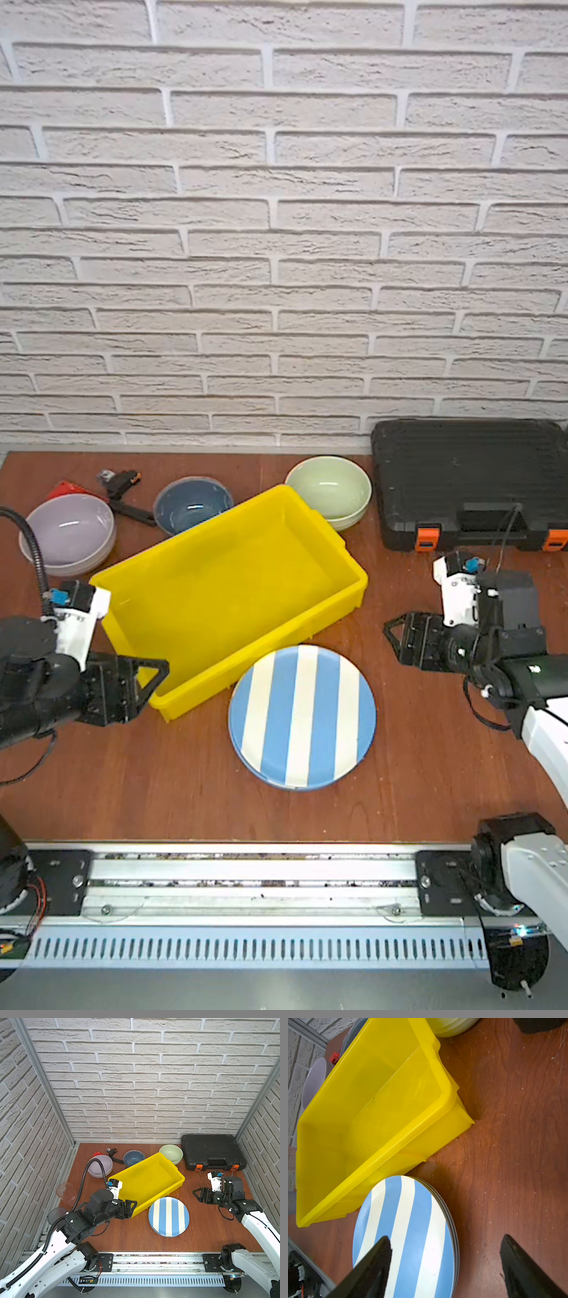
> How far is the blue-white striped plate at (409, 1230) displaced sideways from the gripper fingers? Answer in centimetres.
left 5.3cm
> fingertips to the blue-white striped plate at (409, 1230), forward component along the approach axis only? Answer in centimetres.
10.7cm
